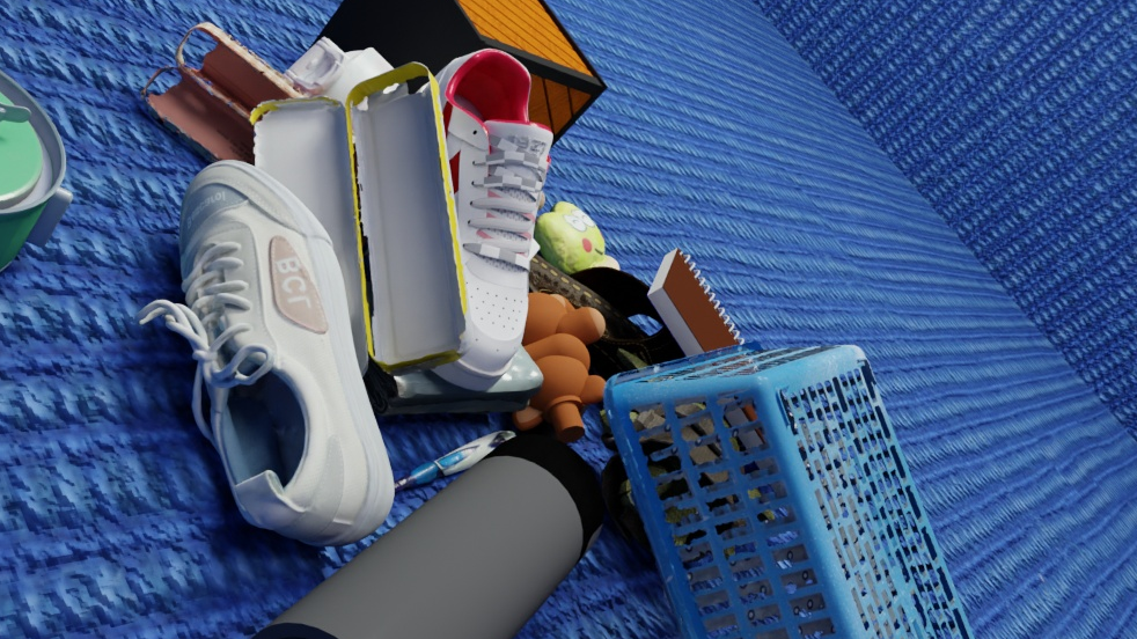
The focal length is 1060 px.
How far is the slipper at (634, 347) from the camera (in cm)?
88.0
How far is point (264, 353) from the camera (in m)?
0.51
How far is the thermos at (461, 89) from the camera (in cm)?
78.8
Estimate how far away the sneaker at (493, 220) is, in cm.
67.2
